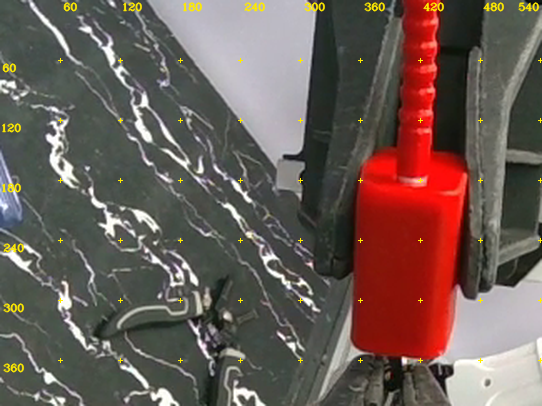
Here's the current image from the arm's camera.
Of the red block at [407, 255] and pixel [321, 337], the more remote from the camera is pixel [321, 337].
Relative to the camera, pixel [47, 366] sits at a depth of forty-seven centimetres.
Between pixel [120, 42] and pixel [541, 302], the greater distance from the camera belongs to pixel [541, 302].
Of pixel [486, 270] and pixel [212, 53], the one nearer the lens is pixel [486, 270].
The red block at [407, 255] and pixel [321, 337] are sixty-two centimetres apart.
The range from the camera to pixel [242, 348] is sixty-two centimetres.
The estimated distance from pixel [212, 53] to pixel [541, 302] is forty-seven centimetres.
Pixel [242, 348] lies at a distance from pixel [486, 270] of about fifty-two centimetres.
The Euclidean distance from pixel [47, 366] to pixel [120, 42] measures thirty-three centimetres.
